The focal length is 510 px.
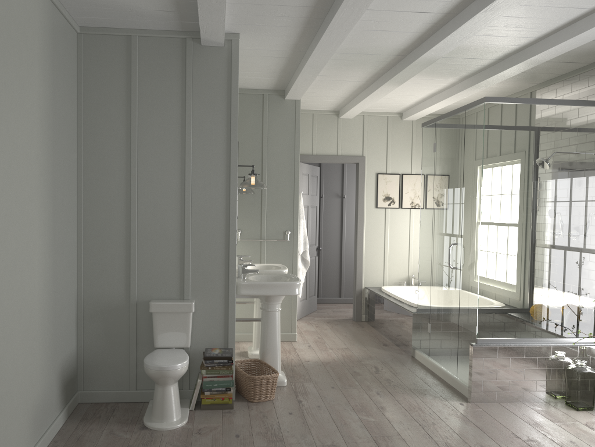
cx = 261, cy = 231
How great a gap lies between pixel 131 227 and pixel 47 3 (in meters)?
1.57

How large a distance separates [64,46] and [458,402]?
387 cm

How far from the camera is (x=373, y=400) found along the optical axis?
13.2 feet

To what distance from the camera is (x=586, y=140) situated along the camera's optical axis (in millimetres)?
4012

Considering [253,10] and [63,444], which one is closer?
[63,444]

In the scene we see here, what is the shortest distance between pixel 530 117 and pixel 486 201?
2.40 feet

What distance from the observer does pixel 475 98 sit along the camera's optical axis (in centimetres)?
588

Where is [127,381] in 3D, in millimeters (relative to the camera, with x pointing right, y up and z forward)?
(-1016, -1134, 3889)

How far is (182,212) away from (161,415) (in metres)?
1.44

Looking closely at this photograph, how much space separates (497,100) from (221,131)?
212 cm

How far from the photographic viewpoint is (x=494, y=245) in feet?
13.1

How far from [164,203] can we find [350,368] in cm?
236

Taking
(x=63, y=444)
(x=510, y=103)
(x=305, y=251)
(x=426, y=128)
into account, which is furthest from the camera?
(x=305, y=251)

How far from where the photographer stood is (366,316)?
679 cm

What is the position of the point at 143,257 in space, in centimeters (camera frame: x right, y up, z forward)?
(-88, -19, 386)

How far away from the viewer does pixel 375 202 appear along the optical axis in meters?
6.83

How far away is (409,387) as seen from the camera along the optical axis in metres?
4.31

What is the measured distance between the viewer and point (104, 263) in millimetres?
3837

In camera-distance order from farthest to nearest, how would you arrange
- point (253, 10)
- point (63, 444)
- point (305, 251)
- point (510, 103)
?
point (305, 251), point (510, 103), point (253, 10), point (63, 444)

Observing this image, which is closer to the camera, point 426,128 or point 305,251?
point 426,128

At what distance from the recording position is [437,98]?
5.70 meters

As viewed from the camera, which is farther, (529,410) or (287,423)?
(529,410)

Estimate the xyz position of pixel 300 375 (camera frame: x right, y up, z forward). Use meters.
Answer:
(0.34, -1.28, 4.58)
